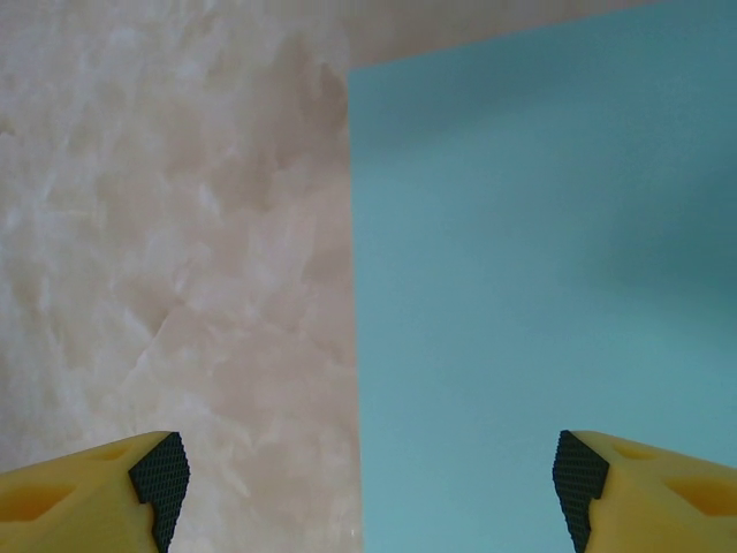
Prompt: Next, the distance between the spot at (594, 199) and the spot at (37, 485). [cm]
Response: Estimated: 13.7cm.

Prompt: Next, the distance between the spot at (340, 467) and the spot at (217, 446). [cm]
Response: Estimated: 7.1cm.

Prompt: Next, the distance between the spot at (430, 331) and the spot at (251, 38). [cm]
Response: Estimated: 13.0cm.

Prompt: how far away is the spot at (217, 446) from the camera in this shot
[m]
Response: Depth: 0.214m.

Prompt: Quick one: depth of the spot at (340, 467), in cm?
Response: It's 17.9cm away.

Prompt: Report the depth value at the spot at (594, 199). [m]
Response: 0.123m from the camera.

